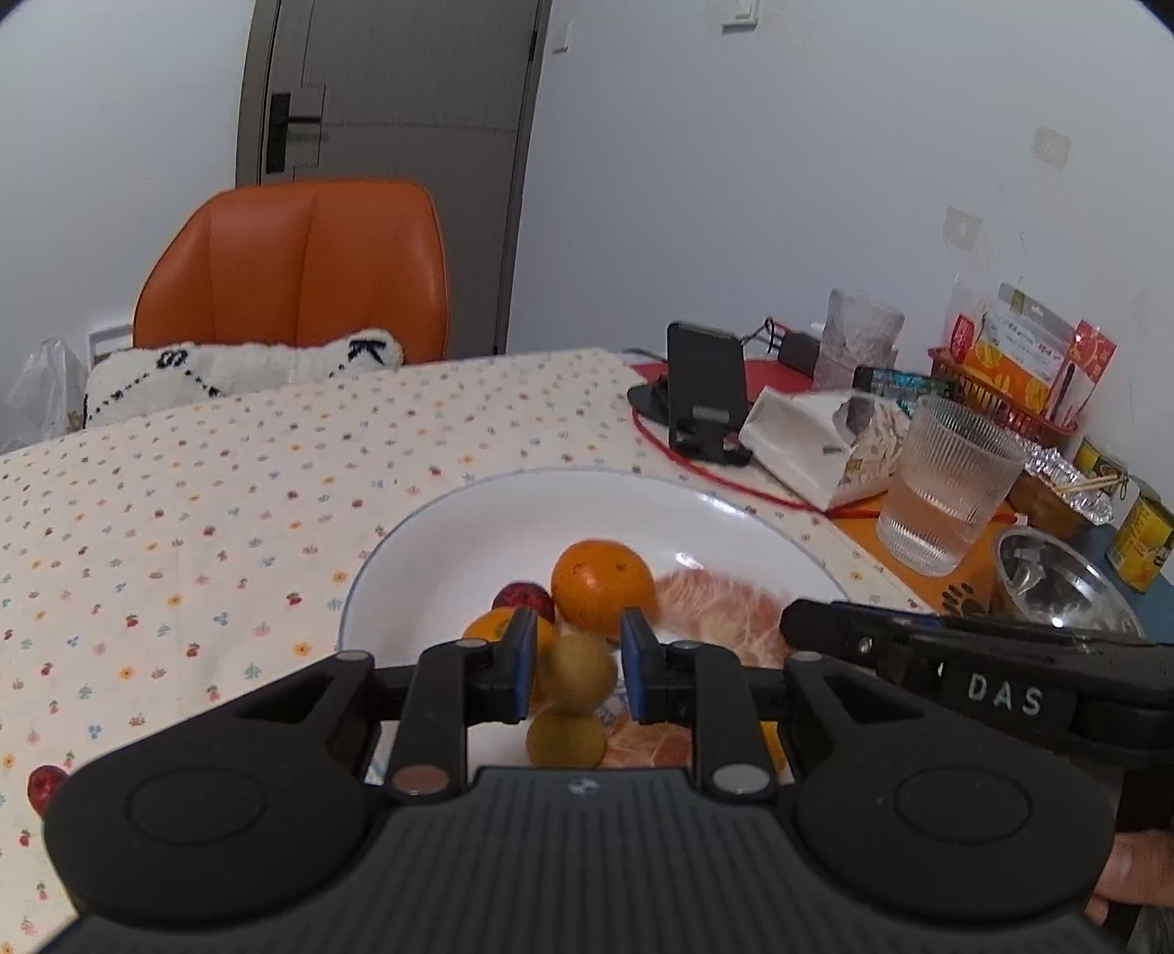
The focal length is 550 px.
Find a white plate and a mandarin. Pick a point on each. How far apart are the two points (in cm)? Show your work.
White plate: at (456, 536), depth ≈ 23.5 cm
Mandarin: at (604, 585), depth ≈ 21.0 cm
Difference across the image ≈ 6.6 cm
Depth difference = 23.5 − 21.0 = 2.5 cm
Total distance = √(difference across the image² + depth difference²) = √(6.6² + 2.5²) = 7.1 cm
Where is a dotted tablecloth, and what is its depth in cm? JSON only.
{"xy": [221, 500], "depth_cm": 27.2}
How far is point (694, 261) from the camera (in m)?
1.050
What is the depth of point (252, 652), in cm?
19.5
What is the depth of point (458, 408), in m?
0.402
